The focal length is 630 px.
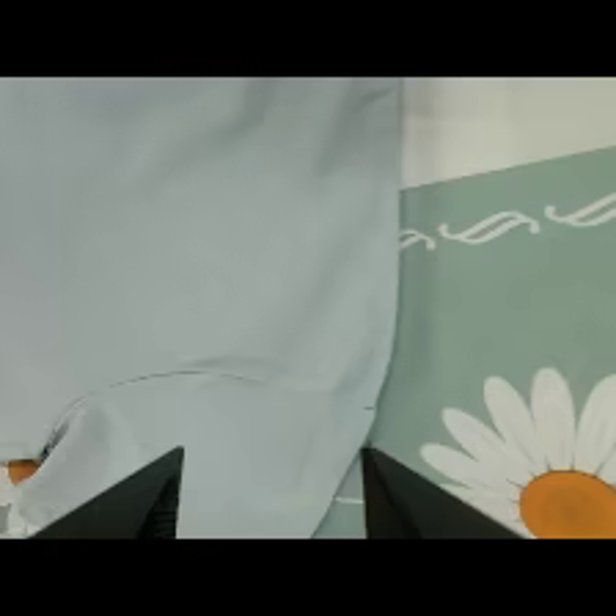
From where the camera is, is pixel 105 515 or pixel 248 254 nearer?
pixel 105 515

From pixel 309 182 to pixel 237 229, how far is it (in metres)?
0.039

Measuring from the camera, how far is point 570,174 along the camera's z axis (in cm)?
20.9

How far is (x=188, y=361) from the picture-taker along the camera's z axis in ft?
1.016

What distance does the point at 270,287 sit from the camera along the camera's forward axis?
274 mm

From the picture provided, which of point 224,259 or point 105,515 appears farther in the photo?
point 224,259

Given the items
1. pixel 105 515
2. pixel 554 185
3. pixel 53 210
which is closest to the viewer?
pixel 105 515

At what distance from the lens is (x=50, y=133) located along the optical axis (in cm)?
29.3

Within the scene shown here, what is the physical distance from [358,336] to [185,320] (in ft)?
0.281

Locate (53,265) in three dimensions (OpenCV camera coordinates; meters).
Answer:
(-0.109, -0.039, 0.323)

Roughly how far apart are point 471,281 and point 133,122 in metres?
0.156

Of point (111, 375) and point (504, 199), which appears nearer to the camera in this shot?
point (504, 199)

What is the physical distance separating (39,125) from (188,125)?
81 mm

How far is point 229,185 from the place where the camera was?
26.4 centimetres

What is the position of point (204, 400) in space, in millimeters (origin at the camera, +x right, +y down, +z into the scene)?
(-31, 29, 314)

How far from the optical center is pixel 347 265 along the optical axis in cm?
25.5

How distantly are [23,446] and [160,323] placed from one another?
0.156 metres

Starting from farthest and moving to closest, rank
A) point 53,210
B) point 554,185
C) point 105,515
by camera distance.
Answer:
point 53,210 → point 554,185 → point 105,515

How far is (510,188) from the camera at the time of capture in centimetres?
21.9

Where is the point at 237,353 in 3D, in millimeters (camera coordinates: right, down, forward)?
(-14, 5, 294)

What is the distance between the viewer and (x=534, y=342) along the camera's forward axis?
0.772ft

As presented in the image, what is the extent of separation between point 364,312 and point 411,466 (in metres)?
0.073

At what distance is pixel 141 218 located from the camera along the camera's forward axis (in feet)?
0.948
